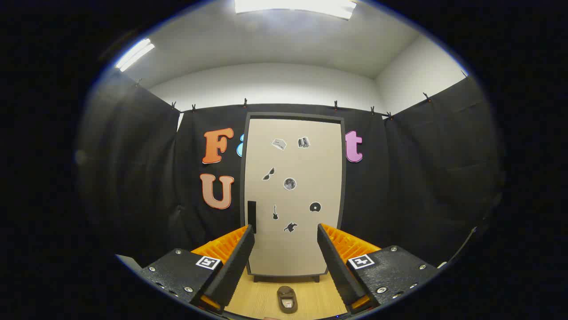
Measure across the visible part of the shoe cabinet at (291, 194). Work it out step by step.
Physical size ≈ 35.3 cm
Edge pixels: (243, 192), (343, 198)
Size in pixels = √((343 - 243)² + (198 - 192)²) = 100 px
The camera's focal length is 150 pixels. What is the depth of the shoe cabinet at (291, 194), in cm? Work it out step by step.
Distance = focal length · physical size / size in pixels = 150 · 35.3 / 100 = 53.0 cm
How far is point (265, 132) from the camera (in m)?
0.502
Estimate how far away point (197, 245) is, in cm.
88.3
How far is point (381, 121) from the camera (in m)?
1.105
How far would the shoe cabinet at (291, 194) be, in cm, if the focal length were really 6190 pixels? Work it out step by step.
Distance = focal length · physical size / size in pixels = 6190 · 35.3 / 100 = 2185.1 cm
